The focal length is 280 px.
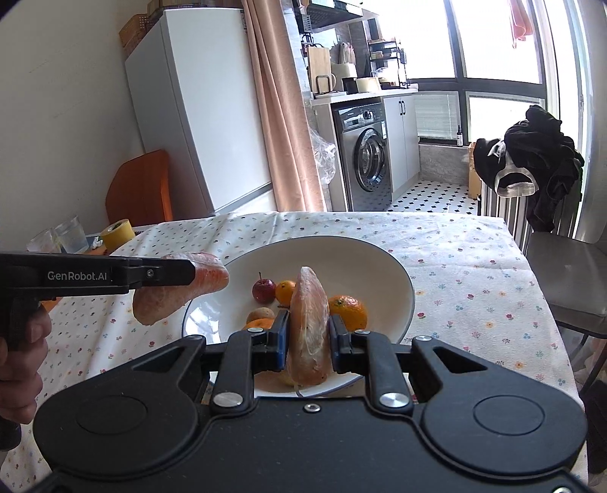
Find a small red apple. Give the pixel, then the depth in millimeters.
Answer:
[264, 290], 288 millimeters

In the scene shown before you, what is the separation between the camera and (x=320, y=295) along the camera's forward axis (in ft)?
0.452

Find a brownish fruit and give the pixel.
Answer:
[261,314]

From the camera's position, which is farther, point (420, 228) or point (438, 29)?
point (438, 29)

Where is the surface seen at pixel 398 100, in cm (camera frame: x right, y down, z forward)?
(71.9, -124.1, 203.3)

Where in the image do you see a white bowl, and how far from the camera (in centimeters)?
[383, 273], 26.5 centimeters

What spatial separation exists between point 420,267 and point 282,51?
1.205 m

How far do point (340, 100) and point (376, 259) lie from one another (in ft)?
4.862

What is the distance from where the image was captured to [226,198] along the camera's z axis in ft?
3.625

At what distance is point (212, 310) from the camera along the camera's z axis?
0.269 metres

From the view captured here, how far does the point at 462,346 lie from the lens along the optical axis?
203 mm

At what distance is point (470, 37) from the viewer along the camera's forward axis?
1.626 metres

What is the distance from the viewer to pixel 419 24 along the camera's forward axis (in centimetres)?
188.9

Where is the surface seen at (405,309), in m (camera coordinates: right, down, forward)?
(0.074, 0.046, 0.211)

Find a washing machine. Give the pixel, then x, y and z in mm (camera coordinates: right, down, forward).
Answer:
(366, 156), at (367, -631, 1796)

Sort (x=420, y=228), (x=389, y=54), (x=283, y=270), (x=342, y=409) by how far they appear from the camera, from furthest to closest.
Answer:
1. (x=389, y=54)
2. (x=420, y=228)
3. (x=283, y=270)
4. (x=342, y=409)

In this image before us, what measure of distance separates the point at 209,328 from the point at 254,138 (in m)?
1.070

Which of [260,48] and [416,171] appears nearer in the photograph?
[260,48]

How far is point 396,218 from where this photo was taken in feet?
1.386

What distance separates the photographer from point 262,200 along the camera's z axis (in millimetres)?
1245

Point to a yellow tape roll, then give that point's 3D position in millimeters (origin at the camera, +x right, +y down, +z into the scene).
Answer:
(117,232), at (-431, -40, 522)

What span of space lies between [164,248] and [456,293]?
488mm
